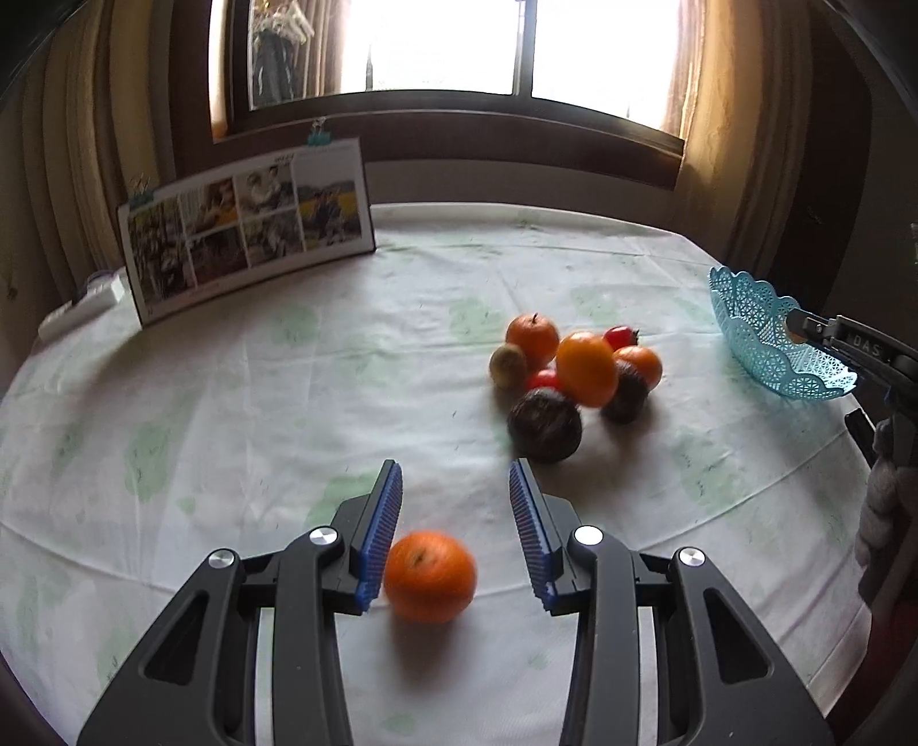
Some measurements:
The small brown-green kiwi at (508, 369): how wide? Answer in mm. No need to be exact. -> I'd put it at 24 millimetres.
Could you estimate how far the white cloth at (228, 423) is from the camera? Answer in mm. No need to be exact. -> Maybe 197 millimetres.
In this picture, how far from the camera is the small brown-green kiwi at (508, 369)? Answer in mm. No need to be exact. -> Its depth is about 224 millimetres.
